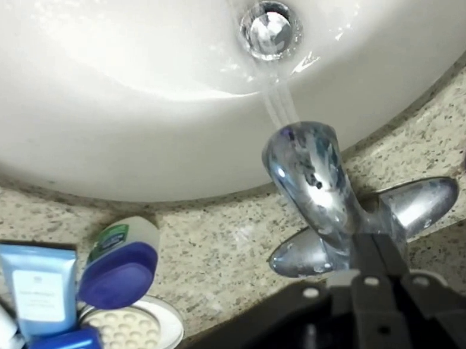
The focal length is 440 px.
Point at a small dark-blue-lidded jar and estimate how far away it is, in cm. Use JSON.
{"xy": [119, 261], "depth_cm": 27.5}
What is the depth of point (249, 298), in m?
0.39
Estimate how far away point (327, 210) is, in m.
0.24
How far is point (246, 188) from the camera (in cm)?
33.0
